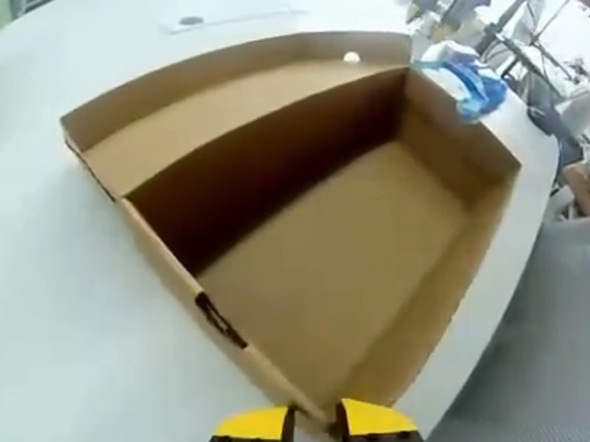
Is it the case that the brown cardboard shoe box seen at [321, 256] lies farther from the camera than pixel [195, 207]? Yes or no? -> Yes.
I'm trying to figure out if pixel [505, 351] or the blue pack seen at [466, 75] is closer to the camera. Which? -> pixel [505, 351]
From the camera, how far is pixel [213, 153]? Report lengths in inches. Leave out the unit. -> 6.7
